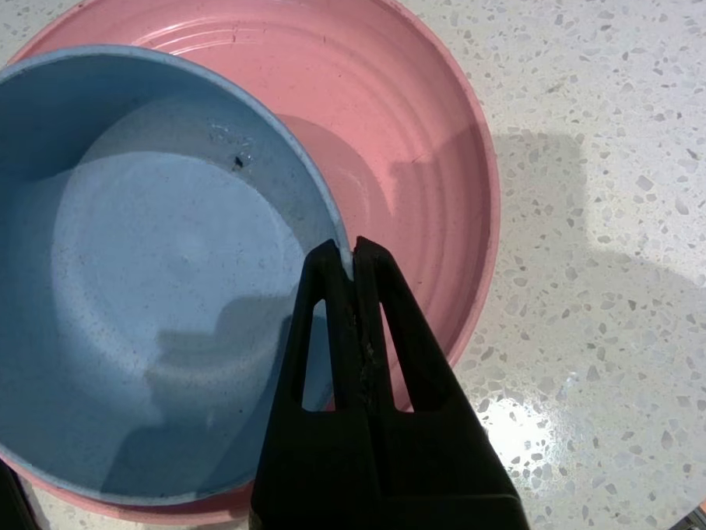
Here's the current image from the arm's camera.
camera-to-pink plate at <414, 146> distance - 0.180 m
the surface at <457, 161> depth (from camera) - 0.171 m
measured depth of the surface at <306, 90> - 0.192 m
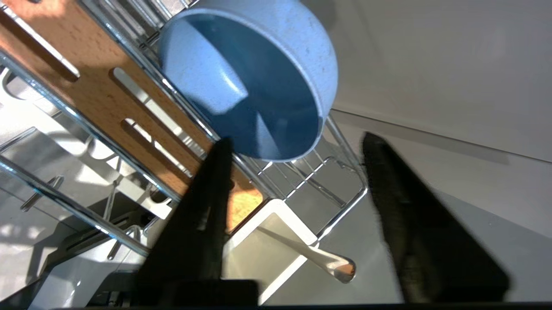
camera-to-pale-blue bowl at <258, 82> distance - 0.223 m
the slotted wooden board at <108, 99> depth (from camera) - 0.164 m
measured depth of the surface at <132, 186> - 0.256 m
